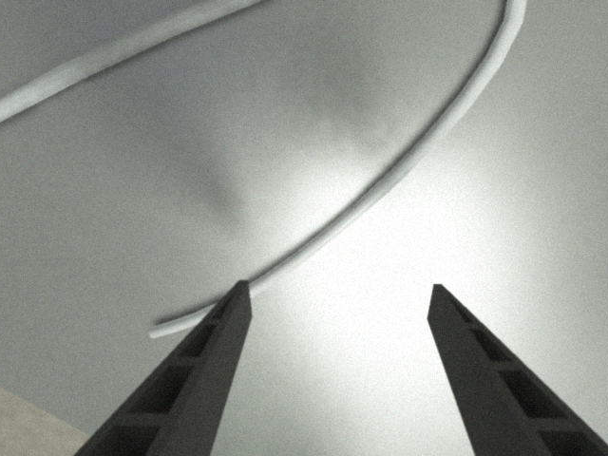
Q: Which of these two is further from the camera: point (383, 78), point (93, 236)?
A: point (93, 236)
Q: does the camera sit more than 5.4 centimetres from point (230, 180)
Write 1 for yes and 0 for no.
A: 1
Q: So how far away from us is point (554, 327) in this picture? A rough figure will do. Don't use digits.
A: fifteen centimetres
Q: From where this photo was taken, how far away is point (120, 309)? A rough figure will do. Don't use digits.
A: sixteen centimetres
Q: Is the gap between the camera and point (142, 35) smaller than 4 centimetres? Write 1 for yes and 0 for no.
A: 0
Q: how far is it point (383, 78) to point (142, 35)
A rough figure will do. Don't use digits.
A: eight centimetres
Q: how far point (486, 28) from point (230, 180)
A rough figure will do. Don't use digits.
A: eleven centimetres
